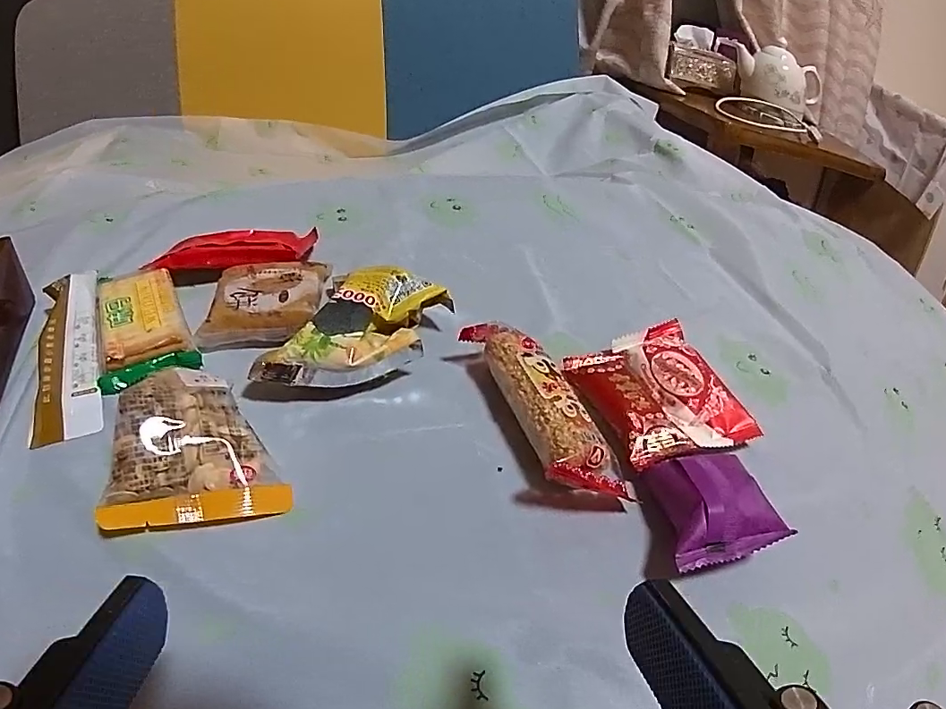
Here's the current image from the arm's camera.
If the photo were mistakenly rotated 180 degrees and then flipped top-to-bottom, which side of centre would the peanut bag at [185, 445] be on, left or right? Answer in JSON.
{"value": "right"}

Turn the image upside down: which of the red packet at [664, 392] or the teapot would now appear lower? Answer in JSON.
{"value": "the teapot"}

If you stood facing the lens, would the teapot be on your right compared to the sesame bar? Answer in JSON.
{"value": "no"}

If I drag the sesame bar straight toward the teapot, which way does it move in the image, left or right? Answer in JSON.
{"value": "right"}

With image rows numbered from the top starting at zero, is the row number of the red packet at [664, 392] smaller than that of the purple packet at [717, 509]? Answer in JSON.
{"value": "yes"}

